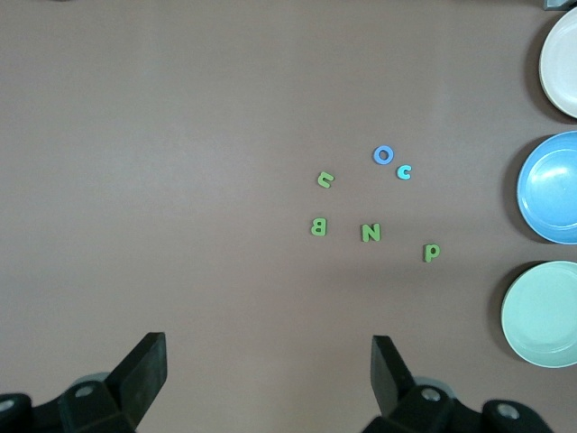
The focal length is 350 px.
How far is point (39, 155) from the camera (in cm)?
62.6
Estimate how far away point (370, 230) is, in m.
0.634
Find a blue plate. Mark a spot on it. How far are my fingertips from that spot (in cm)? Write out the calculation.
Where the fingertips would meet: at (269, 352), depth ≈ 16.4 cm
Blue plate: at (547, 176), depth ≈ 62.6 cm
Ahead = object depth − fingertip depth = 62.6 − 16.4 = 46.2 cm
Right of the fingertips ≈ 47.4 cm
Down from the fingertips ≈ -14.2 cm
Distance = √(ahead² + right² + down²) = √(46.2² + 47.4² + (-14.2)²) = 67.7 cm
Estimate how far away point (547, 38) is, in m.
0.600
